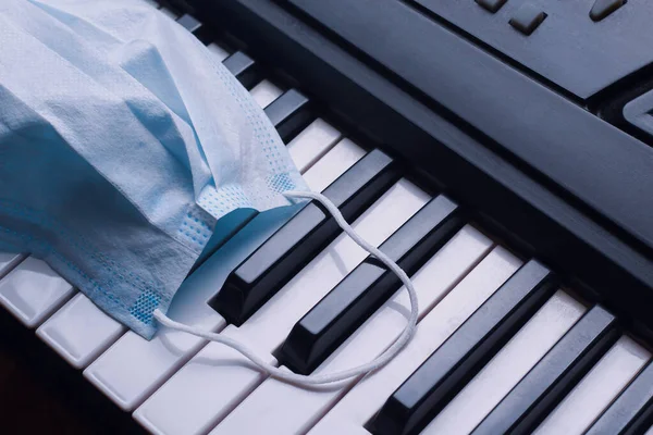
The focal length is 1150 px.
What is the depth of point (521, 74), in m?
0.43
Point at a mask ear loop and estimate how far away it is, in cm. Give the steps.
Pixel: (328, 375)
Endpoints: (164, 325), (410, 282)
Size in pixels = sqrt((410 - 164)^2 + (325 - 282)^2) = 250 px
Actual size: about 8.7 cm
Distance from the camera = focal length * actual size / size in pixels = 1150 * 8.7 / 250 = 40.0 cm
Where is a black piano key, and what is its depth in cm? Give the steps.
Pixel: (303, 237)
Endpoints: (218, 311), (392, 159)
Size in pixels = sqrt((392 - 218)^2 + (311 - 159)^2) = 231 px
Actual size: about 8.6 cm
Distance from the camera = focal length * actual size / size in pixels = 1150 * 8.6 / 231 = 42.8 cm
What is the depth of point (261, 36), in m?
0.47
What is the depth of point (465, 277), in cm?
42.4
